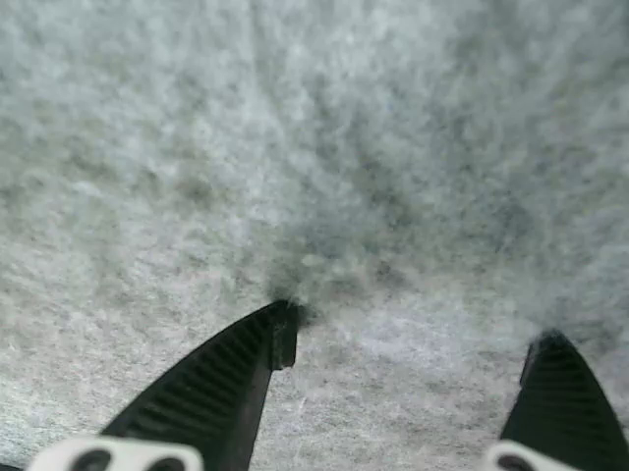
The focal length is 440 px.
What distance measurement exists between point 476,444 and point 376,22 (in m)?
0.15

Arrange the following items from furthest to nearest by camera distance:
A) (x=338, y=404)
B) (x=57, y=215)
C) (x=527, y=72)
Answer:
(x=338, y=404), (x=57, y=215), (x=527, y=72)

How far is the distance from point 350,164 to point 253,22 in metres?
0.03

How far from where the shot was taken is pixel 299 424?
15.9 cm

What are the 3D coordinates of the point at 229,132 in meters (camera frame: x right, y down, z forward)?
(-0.016, -0.018, 0.076)

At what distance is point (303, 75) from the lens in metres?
0.07

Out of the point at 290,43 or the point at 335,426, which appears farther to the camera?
the point at 335,426

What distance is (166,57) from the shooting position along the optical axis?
6.7 cm

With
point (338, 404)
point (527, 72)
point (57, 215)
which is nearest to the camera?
point (527, 72)

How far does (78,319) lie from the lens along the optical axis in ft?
0.41

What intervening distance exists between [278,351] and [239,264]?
0.02 m

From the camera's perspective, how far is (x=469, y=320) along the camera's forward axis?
0.10 metres

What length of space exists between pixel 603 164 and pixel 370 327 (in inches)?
2.47

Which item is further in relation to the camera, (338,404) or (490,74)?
(338,404)

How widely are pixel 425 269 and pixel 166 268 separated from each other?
0.06 m

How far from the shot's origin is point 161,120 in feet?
0.25

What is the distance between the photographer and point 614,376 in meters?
0.11

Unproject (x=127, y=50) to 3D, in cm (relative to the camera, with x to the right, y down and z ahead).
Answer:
(-3.0, -2.8, 6.7)

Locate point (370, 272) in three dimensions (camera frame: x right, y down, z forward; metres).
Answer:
(0.010, 0.008, 0.097)

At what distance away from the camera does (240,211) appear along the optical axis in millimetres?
88

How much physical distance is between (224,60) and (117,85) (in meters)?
0.02

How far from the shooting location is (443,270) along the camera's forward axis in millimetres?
94

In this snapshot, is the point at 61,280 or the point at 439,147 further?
the point at 61,280
